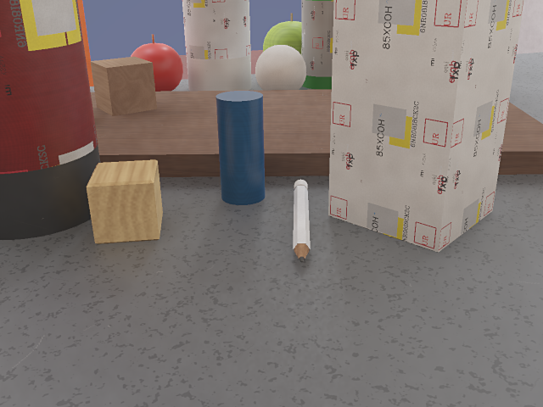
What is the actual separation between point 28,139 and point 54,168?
0.022m

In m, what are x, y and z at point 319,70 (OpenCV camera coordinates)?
(0.056, -0.155, 0.668)

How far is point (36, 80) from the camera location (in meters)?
0.302

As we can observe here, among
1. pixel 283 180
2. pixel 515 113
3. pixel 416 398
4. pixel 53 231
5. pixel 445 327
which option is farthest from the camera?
pixel 515 113

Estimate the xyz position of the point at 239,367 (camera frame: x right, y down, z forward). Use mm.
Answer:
(-12, 64, 223)

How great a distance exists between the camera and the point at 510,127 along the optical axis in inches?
18.02

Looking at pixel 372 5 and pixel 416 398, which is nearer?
pixel 416 398

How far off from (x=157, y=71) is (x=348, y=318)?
1.493 feet

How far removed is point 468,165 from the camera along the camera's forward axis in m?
0.304

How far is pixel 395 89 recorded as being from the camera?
0.291 m

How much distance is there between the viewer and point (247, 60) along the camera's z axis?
666 millimetres

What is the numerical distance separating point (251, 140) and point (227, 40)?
322mm

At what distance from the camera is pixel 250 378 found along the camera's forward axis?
217mm

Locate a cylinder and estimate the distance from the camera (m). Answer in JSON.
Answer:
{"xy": [241, 147], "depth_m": 0.352}

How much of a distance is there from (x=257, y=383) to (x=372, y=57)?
0.173 metres

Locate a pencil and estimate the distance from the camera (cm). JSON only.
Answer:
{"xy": [301, 220], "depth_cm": 32.5}

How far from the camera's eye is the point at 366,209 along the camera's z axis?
32.8 centimetres

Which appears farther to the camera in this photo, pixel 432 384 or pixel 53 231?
pixel 53 231

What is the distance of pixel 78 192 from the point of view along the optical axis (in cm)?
33.9
